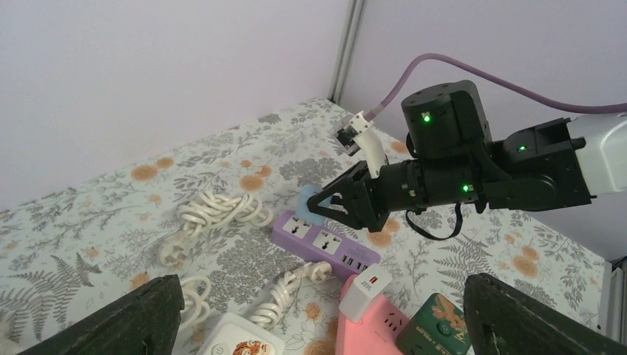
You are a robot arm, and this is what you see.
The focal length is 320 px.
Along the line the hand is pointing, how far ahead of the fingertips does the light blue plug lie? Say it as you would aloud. Thirty-two centimetres.
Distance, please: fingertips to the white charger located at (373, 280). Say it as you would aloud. Twenty-eight centimetres.
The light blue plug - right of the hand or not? No.
